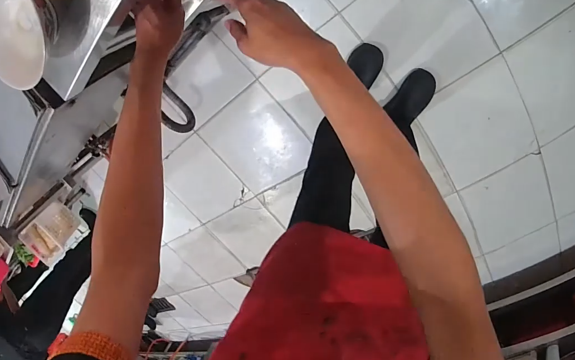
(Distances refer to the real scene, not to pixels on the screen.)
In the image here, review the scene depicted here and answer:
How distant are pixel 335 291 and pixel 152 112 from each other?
1.330 feet

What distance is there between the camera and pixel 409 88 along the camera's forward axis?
101.3cm

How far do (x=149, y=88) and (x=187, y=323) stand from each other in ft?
8.648

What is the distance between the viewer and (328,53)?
323 mm

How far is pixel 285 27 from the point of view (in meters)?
0.336

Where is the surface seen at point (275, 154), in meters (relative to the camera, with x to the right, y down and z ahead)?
(-0.048, -0.105, 1.435)

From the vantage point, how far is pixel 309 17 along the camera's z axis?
103.5 centimetres

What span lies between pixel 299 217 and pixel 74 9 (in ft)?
1.972

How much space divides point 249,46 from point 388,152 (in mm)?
187

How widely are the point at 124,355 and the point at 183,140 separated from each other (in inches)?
51.38

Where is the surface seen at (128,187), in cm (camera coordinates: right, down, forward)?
(-16.9, 0.8, 34.1)

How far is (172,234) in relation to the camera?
6.203 feet

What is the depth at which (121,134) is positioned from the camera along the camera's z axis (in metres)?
0.360

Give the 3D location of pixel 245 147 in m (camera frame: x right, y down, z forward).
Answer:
(-0.176, -0.135, 1.432)

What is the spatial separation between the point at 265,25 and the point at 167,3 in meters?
0.152

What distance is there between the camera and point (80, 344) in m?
0.227

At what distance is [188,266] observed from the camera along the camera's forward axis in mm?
2045

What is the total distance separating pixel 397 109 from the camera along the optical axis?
990 millimetres
